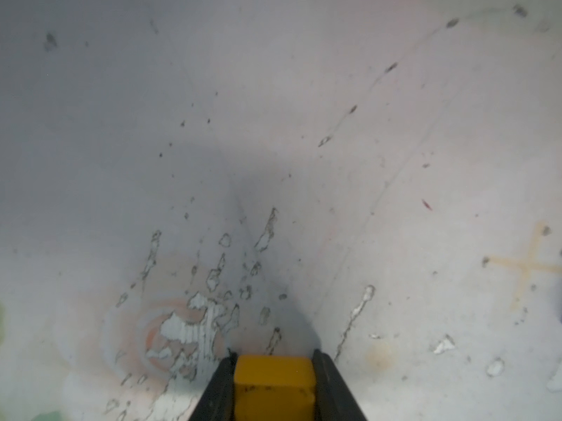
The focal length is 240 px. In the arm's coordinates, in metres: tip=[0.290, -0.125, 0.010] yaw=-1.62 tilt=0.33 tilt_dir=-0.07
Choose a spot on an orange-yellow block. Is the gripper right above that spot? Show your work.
Orange-yellow block: at (274, 382)
Spot straight below the gripper: (274, 357)
Error right in the image ~ 0.000 m
Error up in the image ~ 0.004 m
Image right, in the arm's axes = (cos(yaw), sin(yaw)) = (cos(-1.62), sin(-1.62)) = (-0.049, -0.999)
Image up, in the arm's axes = (-sin(yaw), cos(yaw)) = (0.999, -0.049)
Move = error right * image right + error up * image up = 0.000 * (-0.049, -0.999) + 0.004 * (0.999, -0.049) = (0.004, 0.000) m
New position = tip + move = (0.290, -0.125) + (0.004, 0.000) = (0.294, -0.125) m
Length of the move = sqrt(0.004**2 + 0.000**2) = 0.004 m
Lined up (within 0.02 m)? 0.004 < 0.02, so yes
